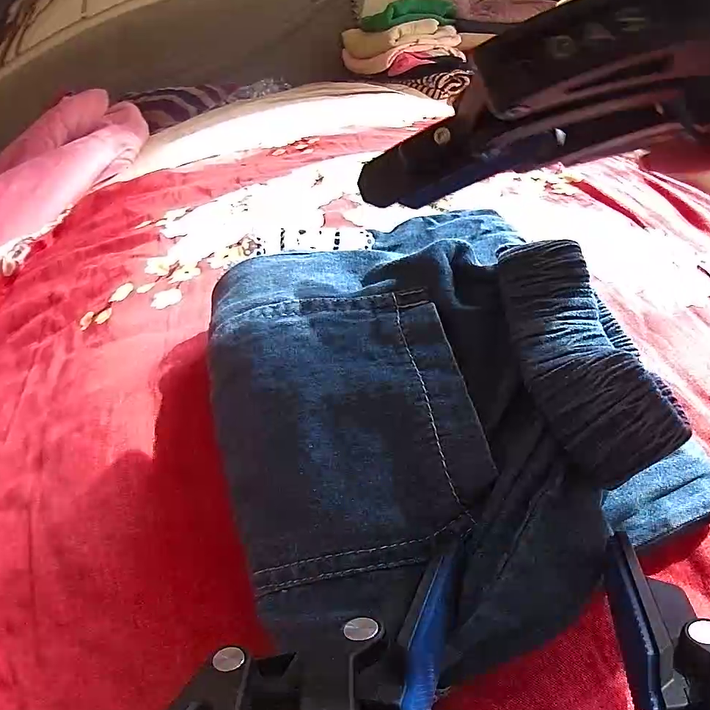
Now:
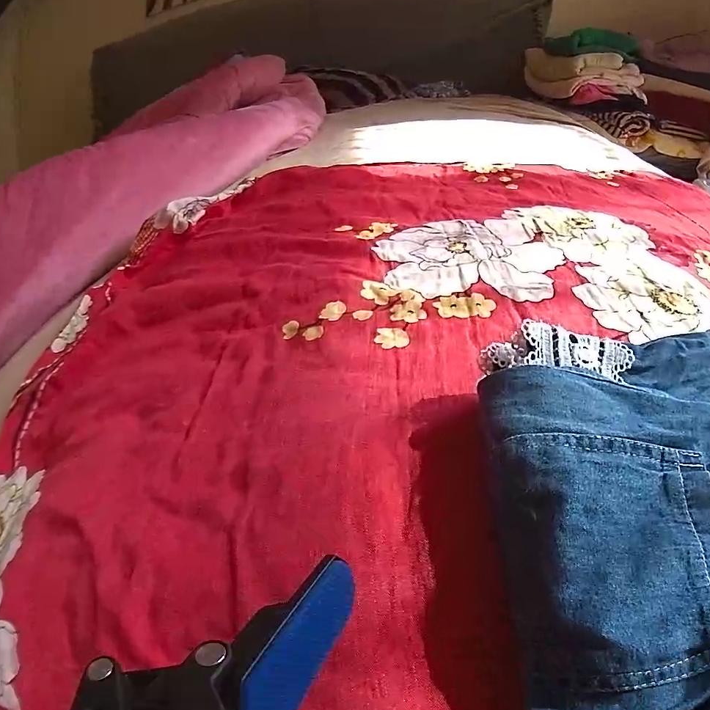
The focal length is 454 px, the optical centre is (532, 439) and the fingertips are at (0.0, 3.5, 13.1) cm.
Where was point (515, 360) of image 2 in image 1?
[240, 266]
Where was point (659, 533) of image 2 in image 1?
[368, 377]
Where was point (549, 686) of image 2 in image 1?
[266, 583]
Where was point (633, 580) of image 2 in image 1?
[334, 437]
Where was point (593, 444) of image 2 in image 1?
[290, 308]
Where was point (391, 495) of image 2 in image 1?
[147, 433]
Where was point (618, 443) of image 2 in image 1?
[318, 302]
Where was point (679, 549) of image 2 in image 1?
[394, 393]
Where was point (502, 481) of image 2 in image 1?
[211, 377]
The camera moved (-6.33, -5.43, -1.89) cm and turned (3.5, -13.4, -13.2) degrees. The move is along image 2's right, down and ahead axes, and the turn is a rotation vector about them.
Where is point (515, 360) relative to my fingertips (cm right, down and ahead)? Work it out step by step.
Match in image 1: (240, 266)
Lens distortion: too large to triangulate
Depth ≈ 21.7 cm
Right of the camera = (x − centre x) × depth ÷ focal length = (515 − 532) × 21.7 ÷ 454 = -0.8 cm
Down from the camera = (y − centre y) × depth ÷ focal length = (360 − 439) × 21.7 ÷ 454 = -3.8 cm
From the fingertips = (right, down, depth) − fingertips = (-0.8, -3.8, 21.7) − (0.0, 3.5, 13.1) = (-0.8, -7.3, 8.6) cm
Would closing now pinch that exact spot? no
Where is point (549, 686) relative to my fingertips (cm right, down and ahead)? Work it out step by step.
Match in image 1: (266, 583)
Lens distortion: too large to triangulate
Depth ≈ 13.9 cm
Right of the camera ≈ 0.6 cm
Down from the camera ≈ 8.5 cm
From the fingertips = (right, down, depth) − fingertips = (0.6, 8.5, 13.9) − (0.0, 3.5, 13.1) = (0.6, 5.0, 0.8) cm
Would closing now pinch that exact spot? no
